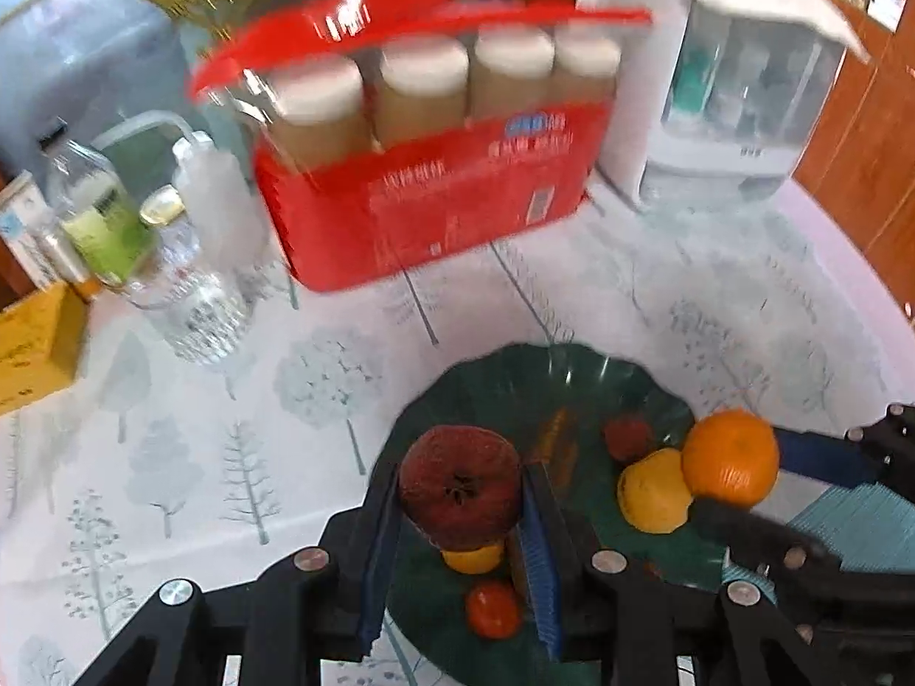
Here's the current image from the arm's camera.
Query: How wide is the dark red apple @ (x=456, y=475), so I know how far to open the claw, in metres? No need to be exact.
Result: 0.03
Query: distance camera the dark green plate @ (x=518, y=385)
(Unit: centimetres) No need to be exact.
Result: 32
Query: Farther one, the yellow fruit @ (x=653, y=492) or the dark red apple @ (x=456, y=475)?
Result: yellow fruit
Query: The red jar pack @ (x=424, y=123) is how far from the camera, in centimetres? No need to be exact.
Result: 26
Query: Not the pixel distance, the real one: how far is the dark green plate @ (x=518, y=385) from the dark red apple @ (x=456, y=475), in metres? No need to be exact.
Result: 0.22
